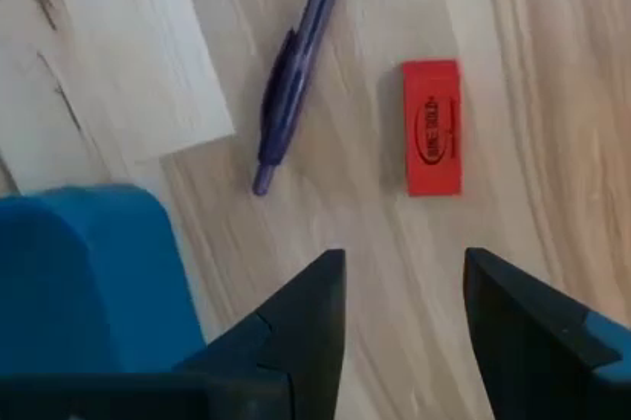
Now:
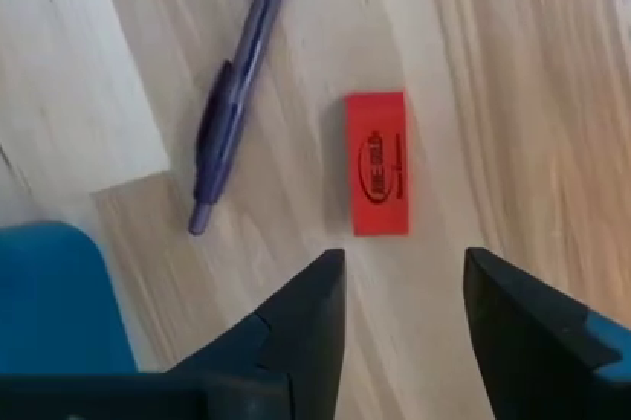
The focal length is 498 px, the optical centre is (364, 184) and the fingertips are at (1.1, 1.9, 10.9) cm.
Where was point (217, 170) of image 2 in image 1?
[281, 133]
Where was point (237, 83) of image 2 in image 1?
[301, 51]
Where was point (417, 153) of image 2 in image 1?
[468, 120]
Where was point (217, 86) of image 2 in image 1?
[282, 54]
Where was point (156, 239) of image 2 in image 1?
[220, 199]
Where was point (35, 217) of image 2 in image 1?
[104, 177]
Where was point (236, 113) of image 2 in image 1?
[299, 79]
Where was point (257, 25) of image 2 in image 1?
out of view
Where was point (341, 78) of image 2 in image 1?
[399, 46]
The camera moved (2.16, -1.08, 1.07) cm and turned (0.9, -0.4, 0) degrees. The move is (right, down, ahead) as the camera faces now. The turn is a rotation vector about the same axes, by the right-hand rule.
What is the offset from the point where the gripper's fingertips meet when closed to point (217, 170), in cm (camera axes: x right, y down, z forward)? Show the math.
Same point in image 1: (281, 133)
Lens distortion: small
Corrected for the turn = (281, 133) rotated by (-0.9, 0.4, 0) degrees = (285, 141)
Disparity in x = 285 − 217 = 68 px
Pixels from centre = 285 − 364 = -79 px
Depth = (focal length × move right − pixels from centre × move ahead) ÷ disparity = (498 × 2.16 − (-79) × 1.07) ÷ 68 = (1075.68 − (-84.53)) ÷ 68 = 1160.21 ÷ 68 = 17.1 cm
Right of the camera = (x − centre x) × depth ÷ focal length = (217 − 364) × 17.1 ÷ 498 = -5.0 cm
Down from the camera = (y − centre y) × depth ÷ focal length = (170 − 184) × 17.1 ÷ 498 = -0.5 cm
From the fingertips = (right, down, depth) − fingertips = (-5.0, -0.5, 17.1) − (1.1, 1.9, 10.9) = (-6.1, -2.4, 6.2) cm
Between the fingers? no
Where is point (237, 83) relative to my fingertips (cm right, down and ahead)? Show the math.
Same point in image 1: (301, 51)
Lens distortion: small
Corrected for the turn = (301, 51) rotated by (-0.9, 0.4, 0) degrees = (305, 59)
Disparity in x = 305 − 237 = 68 px
Pixels from centre = 305 − 364 = -59 px
Depth = (focal length × move right − pixels from centre × move ahead) ÷ disparity = (498 × 2.16 − (-59) × 1.07) ÷ 68 = (1075.68 − (-63.13)) ÷ 68 = 1138.81 ÷ 68 = 16.7 cm
Right of the camera = (x − centre x) × depth ÷ focal length = (237 − 364) × 16.7 ÷ 498 = -4.3 cm
Down from the camera = (y − centre y) × depth ÷ focal length = (83 − 184) × 16.7 ÷ 498 = -3.4 cm
From the fingertips = (right, down, depth) − fingertips = (-4.3, -3.4, 16.7) − (1.1, 1.9, 10.9) = (-5.4, -5.3, 5.8) cm
Between the fingers? no
